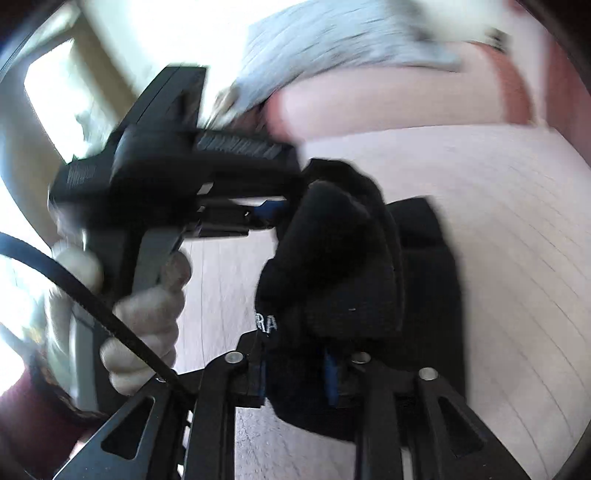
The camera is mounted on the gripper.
Find the distance between the point at (379, 96) and the camera. Use cm. Answer: The z-distance from the camera to the point at (379, 96) is 43.5 cm.
Is the point at (380, 259) more in the foreground than the point at (310, 134)? Write 1 for yes and 0 for no. Answer: 1
How far are the point at (458, 169) and the point at (265, 346) from each other (cm)? Answer: As the crow flies, the point at (458, 169) to the point at (265, 346) is 35.2 cm.
distance from camera to the point at (458, 169) (cm)? Answer: Measured from the camera, the point at (458, 169) is 25.6 cm away.
Compute the depth of the point at (327, 150) in camera coordinates. Use cm. Answer: The estimated depth of the point at (327, 150) from the camera is 47.9 cm.
the depth at the point at (265, 346) (cm)? Answer: The point at (265, 346) lies at roughly 9.0 cm from the camera.
What's the camera depth reading for the point at (208, 117) (cm)? Answer: The camera is separated from the point at (208, 117) by 67.4 cm.
